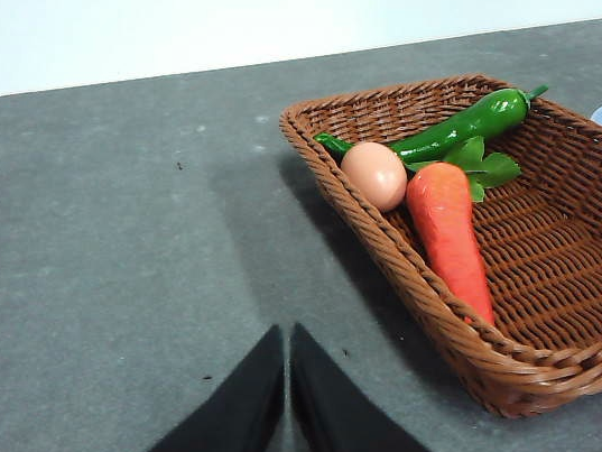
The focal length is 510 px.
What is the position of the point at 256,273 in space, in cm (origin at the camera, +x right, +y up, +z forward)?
(-3.0, -3.1, 33.6)

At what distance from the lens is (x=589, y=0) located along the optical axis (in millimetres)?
815

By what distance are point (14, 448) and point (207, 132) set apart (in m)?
0.357

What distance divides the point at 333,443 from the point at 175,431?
2.4 centimetres

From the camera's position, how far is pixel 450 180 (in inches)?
12.64

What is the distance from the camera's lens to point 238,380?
0.093 m

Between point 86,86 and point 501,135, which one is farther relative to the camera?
point 86,86

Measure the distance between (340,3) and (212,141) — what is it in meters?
0.333

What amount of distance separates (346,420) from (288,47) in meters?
0.704

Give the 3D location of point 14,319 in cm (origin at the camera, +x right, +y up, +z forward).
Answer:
(-17.4, -5.7, 30.8)

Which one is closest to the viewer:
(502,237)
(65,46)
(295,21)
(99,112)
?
(502,237)

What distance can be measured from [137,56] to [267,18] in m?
0.183

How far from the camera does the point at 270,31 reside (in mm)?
704

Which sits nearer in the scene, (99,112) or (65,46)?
(99,112)

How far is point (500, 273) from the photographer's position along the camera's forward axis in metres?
0.306

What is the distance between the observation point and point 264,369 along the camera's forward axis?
0.097m

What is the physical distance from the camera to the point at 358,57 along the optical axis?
2.385ft

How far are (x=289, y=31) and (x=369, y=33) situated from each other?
12.1 cm

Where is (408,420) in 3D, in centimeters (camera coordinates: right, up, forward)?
(5.0, -9.1, 24.2)

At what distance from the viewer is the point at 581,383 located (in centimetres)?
17.8

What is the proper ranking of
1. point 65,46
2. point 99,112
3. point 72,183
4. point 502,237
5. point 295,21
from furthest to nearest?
point 295,21
point 65,46
point 99,112
point 72,183
point 502,237

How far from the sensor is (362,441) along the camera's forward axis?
0.075 meters

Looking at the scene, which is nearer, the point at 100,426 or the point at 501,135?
the point at 100,426
